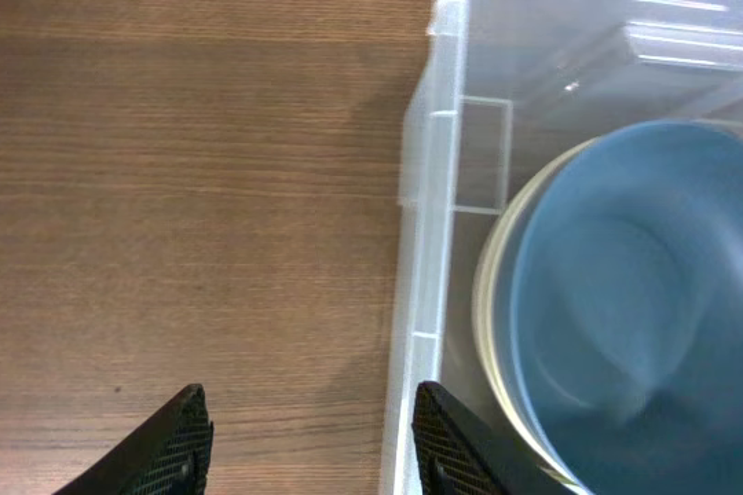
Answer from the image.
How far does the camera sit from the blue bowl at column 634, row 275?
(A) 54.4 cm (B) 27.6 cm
(B) 27.6 cm
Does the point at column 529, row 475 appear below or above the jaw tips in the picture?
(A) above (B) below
(B) below
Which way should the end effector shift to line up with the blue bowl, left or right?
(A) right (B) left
(A) right
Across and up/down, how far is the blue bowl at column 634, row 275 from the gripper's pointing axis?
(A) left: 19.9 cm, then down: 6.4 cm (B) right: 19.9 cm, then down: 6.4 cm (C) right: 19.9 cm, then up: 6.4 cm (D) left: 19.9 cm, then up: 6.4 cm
(B) right: 19.9 cm, then down: 6.4 cm
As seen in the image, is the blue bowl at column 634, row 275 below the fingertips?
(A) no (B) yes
(A) no
